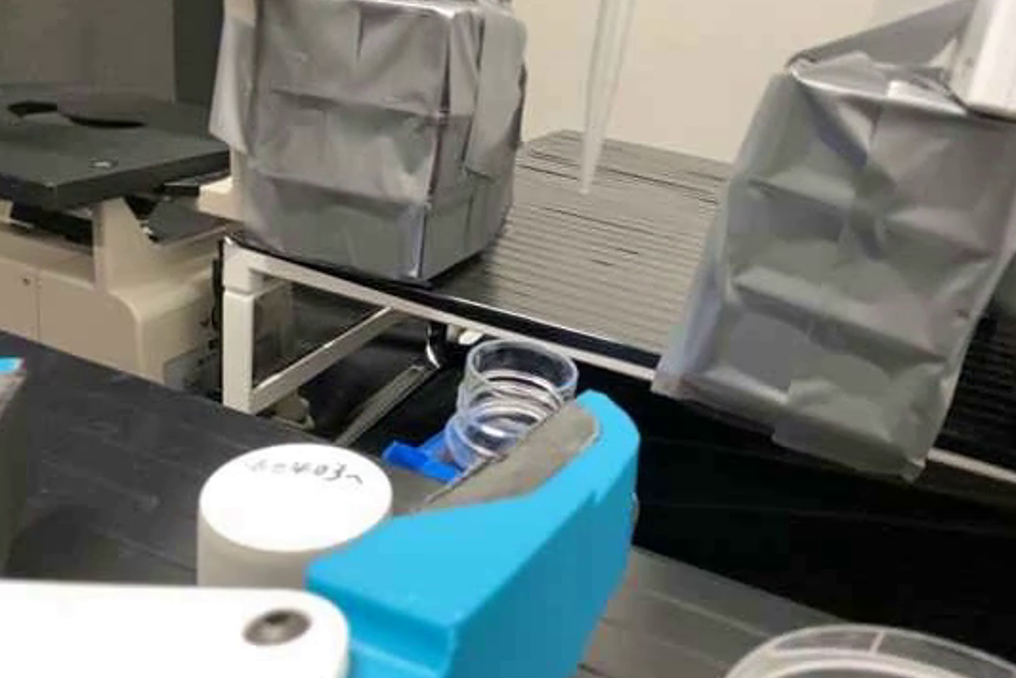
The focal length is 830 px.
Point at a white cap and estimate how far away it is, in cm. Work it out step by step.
Pixel: (281, 507)
Endpoints: (199, 515), (384, 515)
Apparent size = 384 − 199 = 185 px
True size ≈ 3.5 cm
Depth = focal length × true size ÷ apparent size = 830 × 3.5 ÷ 185 = 15.7 cm
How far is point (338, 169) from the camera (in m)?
0.34
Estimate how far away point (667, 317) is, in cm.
37.0
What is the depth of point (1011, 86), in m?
0.23
